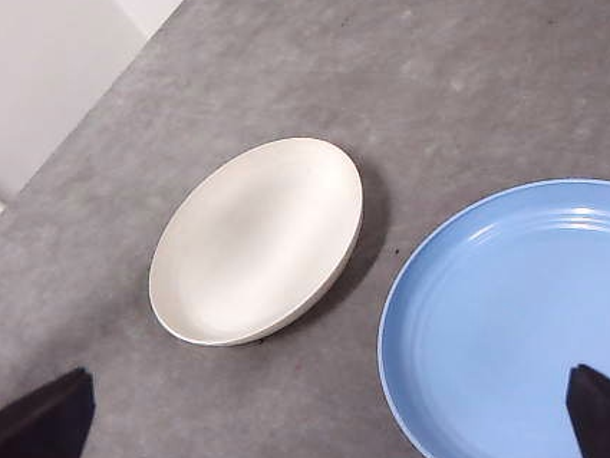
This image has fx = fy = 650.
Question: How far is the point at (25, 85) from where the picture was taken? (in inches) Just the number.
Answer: 53.9

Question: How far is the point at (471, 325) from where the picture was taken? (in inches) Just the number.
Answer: 15.7

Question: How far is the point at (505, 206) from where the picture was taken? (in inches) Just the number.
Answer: 16.6

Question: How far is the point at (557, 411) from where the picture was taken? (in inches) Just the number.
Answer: 13.7

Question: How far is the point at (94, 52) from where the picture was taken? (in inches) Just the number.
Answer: 57.0

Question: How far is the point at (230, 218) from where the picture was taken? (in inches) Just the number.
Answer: 22.7

